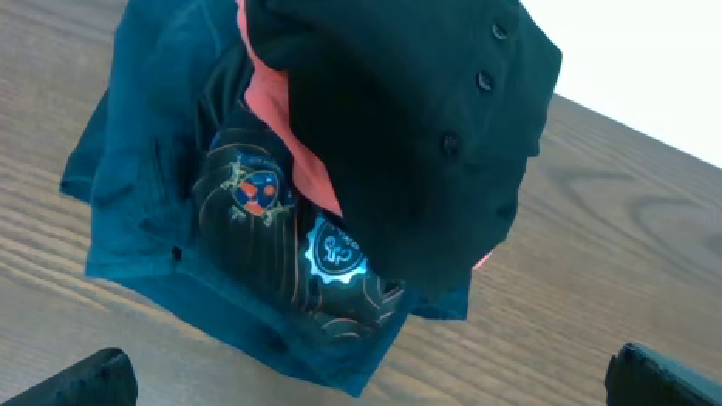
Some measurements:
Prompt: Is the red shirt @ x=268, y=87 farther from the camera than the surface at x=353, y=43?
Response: Yes.

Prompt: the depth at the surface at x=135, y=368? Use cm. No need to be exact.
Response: Approx. 35 cm.

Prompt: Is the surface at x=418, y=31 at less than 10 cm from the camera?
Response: No.

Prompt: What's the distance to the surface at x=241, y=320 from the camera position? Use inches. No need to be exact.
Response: Approx. 14 in.

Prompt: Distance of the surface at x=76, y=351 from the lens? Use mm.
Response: Approx. 340 mm.

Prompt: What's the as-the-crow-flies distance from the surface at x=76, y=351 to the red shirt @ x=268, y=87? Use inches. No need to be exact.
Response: Approx. 9 in.

